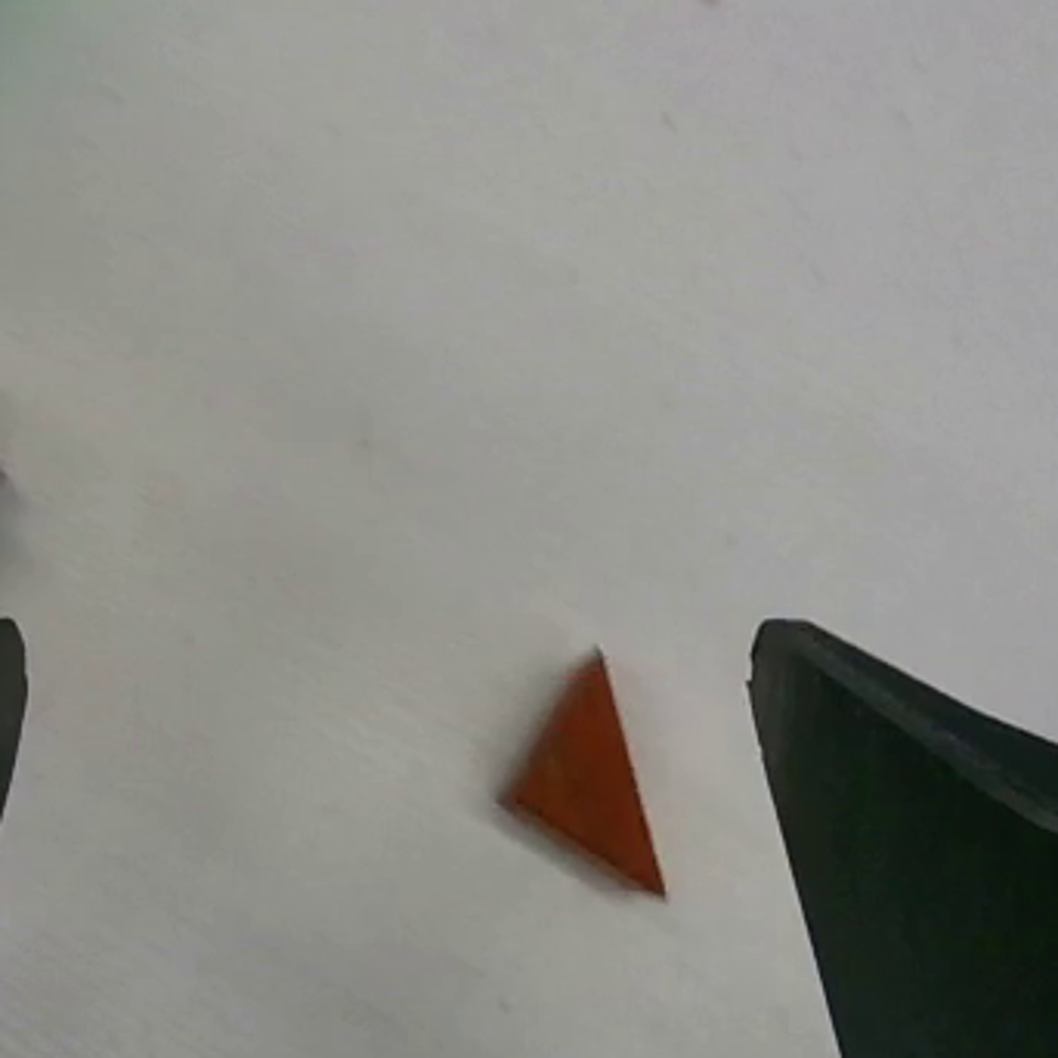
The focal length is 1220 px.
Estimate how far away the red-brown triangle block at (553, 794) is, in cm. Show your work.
Actual span ≈ 3.1 cm
Edge pixels: (509, 806), (631, 774)
Span in the image = √((631 − 509)² + (806 − 774)²) = 126 px
Distance = focal length × actual span / span in the image = 1220 × 3.1 / 126 = 30.0 cm
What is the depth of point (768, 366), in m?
0.335
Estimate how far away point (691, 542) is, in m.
0.320
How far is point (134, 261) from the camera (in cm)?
31.9
